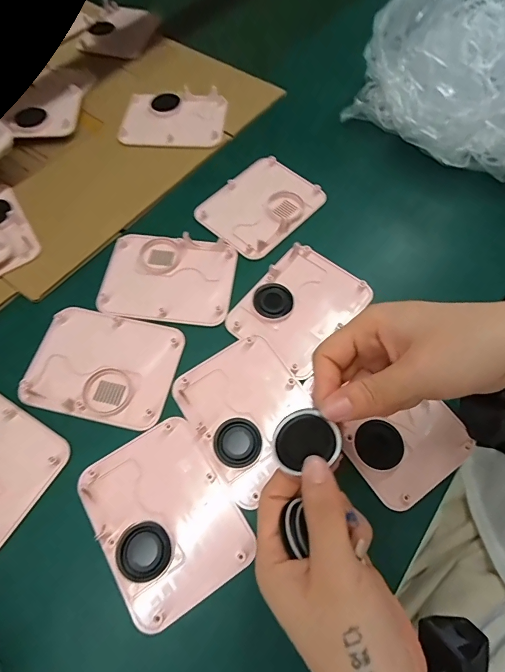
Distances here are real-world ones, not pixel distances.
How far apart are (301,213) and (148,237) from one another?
168 mm

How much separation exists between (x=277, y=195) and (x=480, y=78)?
0.783ft

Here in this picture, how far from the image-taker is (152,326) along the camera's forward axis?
0.358 meters

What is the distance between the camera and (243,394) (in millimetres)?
329

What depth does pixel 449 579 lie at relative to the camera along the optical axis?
0.361m

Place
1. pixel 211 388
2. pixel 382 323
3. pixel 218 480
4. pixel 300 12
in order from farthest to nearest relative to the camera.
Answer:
pixel 300 12, pixel 211 388, pixel 218 480, pixel 382 323

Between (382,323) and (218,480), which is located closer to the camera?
(382,323)

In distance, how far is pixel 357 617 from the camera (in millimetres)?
167

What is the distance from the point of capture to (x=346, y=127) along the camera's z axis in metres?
0.476

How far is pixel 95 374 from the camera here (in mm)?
337

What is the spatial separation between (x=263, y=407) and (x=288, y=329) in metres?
0.079

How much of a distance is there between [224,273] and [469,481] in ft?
1.120

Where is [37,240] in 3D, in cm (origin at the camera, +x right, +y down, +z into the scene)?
(-22.4, -9.9, 39.9)

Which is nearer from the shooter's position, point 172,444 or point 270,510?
point 270,510

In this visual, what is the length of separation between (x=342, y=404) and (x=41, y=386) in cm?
26.0

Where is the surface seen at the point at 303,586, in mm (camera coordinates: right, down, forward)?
(24, 121, 184)

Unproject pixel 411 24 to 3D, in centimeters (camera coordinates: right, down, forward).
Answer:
(16.0, -31.4, 38.6)

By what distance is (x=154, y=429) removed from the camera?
32.0 centimetres

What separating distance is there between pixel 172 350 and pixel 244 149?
0.858 feet

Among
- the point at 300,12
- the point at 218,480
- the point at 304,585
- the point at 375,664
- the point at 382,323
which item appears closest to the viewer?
the point at 375,664

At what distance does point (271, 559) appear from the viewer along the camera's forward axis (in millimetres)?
201

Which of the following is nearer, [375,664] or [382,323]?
[375,664]

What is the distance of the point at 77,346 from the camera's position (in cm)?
35.0
